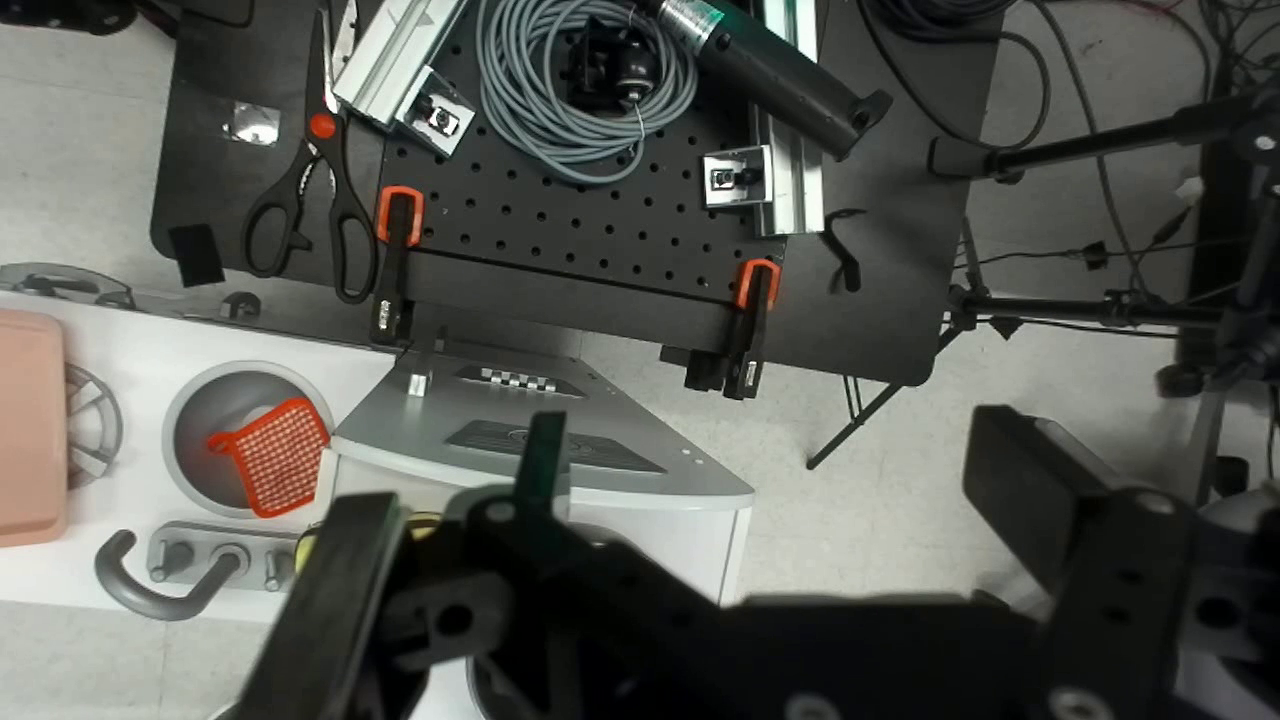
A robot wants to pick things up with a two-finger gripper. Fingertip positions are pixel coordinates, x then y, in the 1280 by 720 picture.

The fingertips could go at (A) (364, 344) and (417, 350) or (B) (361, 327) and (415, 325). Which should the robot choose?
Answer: B

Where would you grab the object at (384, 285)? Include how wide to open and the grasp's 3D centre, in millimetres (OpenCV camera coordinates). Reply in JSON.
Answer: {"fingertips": [[369, 262], [423, 267]], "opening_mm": 36, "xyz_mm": [-168, -66, 510]}

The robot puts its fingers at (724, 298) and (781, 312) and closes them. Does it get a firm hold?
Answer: Yes

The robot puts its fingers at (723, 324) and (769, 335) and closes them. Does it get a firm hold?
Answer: Yes

